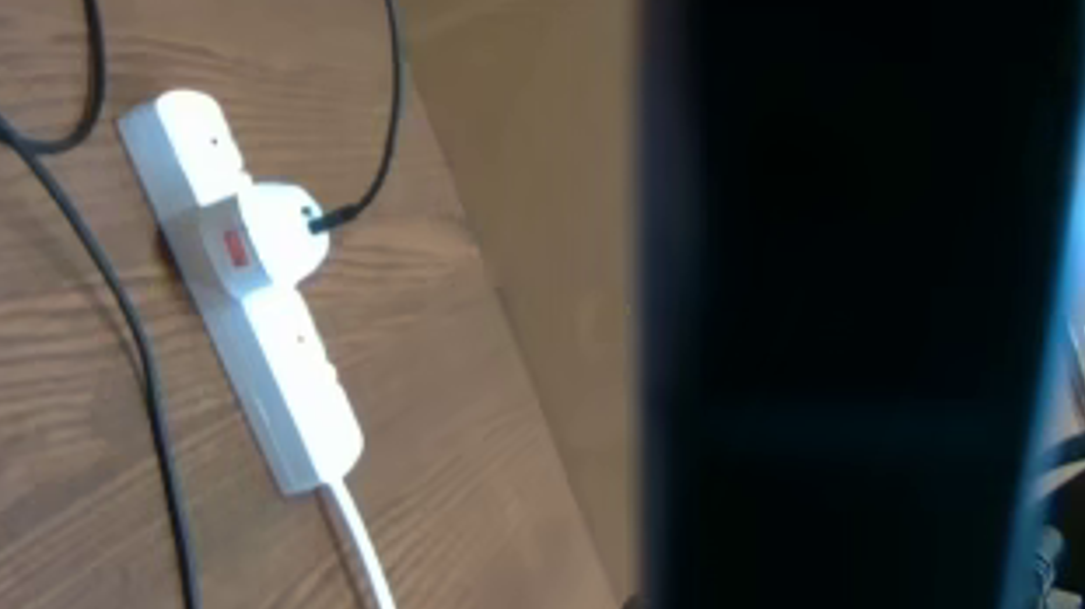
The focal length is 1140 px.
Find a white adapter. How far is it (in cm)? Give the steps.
Location: (236, 222)
Edges: (183, 94), (351, 467)
Apparent size = sqrt((351 - 183)^2 + (467 - 94)^2) = 409 px
Physical size: about 20.4 cm
Depth = focal length * physical size / apparent size = 1140 * 20.4 / 409 = 56.9 cm
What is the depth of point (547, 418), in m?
0.994
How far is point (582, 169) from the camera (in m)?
0.978
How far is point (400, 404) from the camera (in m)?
0.728
